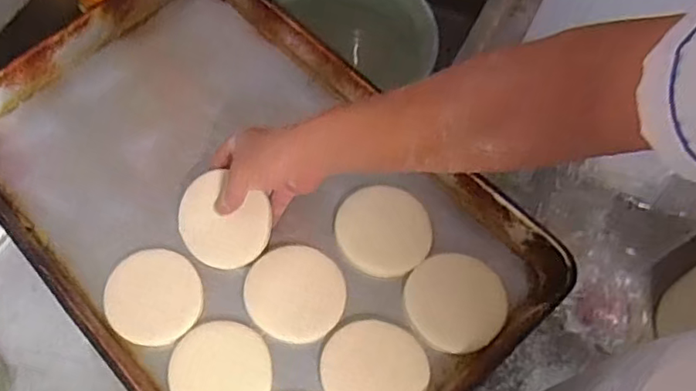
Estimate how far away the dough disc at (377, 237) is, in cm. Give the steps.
Edges: (334, 231), (432, 231)
Physical span ~ 10.5 cm
Span in the image = 432 - 334 = 98 px
Focal length ~ 570 px
Depth = focal length * physical span / span in the image = 570 * 10.5 / 98 = 61.1 cm
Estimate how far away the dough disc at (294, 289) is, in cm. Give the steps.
Edges: (243, 295), (346, 295)
Physical span ~ 10.7 cm
Span in the image = 346 - 243 = 103 px
Depth = focal length * physical span / span in the image = 570 * 10.7 / 103 = 59.2 cm
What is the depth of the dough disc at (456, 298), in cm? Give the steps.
Edges: (403, 304), (508, 304)
Physical span ~ 10.6 cm
Span in the image = 508 - 403 = 105 px
Depth = focal length * physical span / span in the image = 570 * 10.6 / 105 = 57.5 cm
